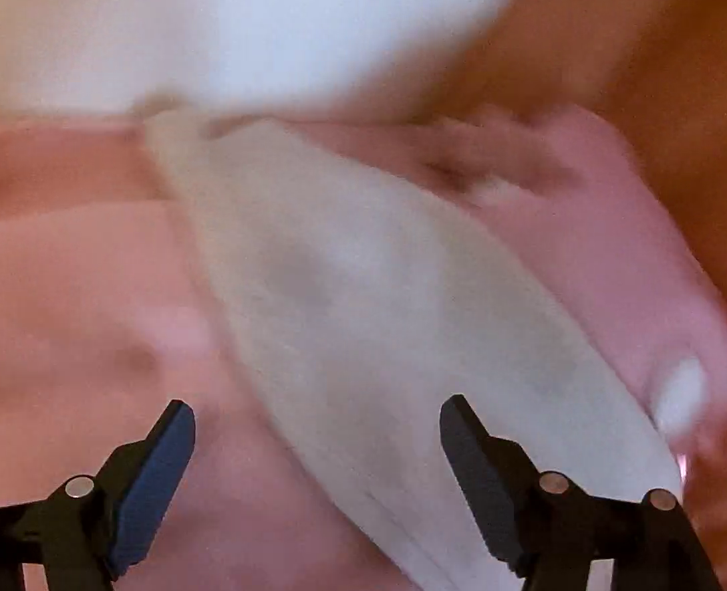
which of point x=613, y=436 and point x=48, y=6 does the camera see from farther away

Point x=613, y=436

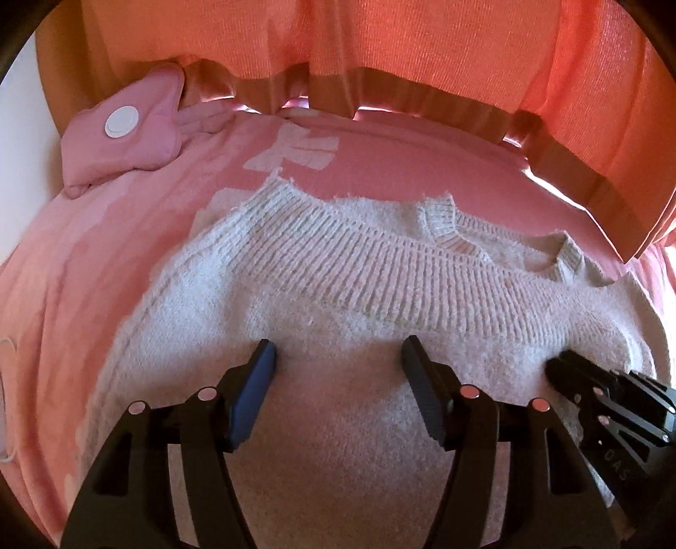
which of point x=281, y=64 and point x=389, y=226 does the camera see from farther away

Point x=281, y=64

